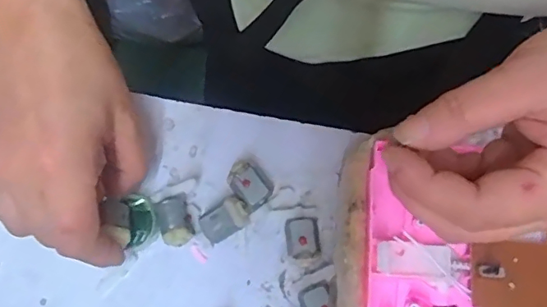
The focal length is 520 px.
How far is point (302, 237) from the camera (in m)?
0.301
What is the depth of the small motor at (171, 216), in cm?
31.2
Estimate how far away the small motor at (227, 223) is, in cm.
31.1
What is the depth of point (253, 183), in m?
0.313
